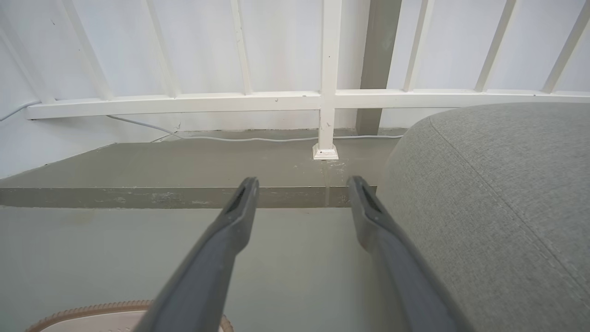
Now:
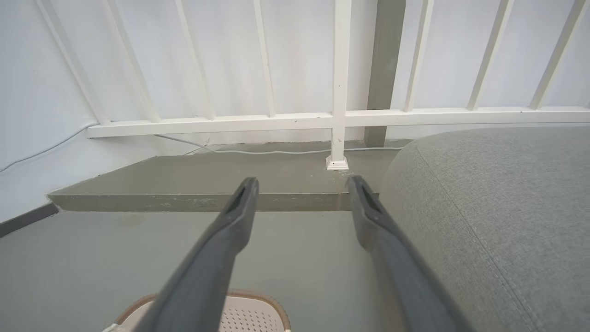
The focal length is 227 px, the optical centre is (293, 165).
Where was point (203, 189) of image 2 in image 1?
[165, 181]
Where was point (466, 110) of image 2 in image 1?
[474, 91]
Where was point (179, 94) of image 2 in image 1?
[143, 70]
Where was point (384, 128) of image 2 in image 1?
[379, 112]
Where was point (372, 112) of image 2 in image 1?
[366, 91]
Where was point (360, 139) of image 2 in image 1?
[351, 127]
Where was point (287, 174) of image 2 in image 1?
[267, 164]
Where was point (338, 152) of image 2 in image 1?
[326, 139]
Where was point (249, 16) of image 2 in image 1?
out of view
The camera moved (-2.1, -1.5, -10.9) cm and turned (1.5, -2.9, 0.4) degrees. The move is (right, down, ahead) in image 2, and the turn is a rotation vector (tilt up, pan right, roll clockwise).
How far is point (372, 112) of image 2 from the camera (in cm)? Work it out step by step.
Same point in image 1: (366, 91)
Lens distortion: small
With the camera's turn undone = (366, 91) rotated by (-1.5, 2.9, -0.4) degrees = (378, 96)
Parallax in y = 96 - 112 = -16 px
Pixels from centre = 96 - 165 = -69 px
Depth = (focal length * move down - pixels from centre * move ahead) / parallax = (227 * (-1.5) - (-69) * (-10.9)) / (-16) = (-340.5 - 752.1) / (-16) = -1092.6 / (-16) = 68.3 cm
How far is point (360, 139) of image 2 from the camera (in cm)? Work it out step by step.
Same point in image 1: (351, 127)
Lens distortion: small
With the camera's turn undone = (351, 127) rotated by (-1.5, 2.9, -0.4) degrees = (363, 132)
Parallax in y = 132 - 139 = -7 px, too small to triangulate
Depth by eye: about 97.5 cm
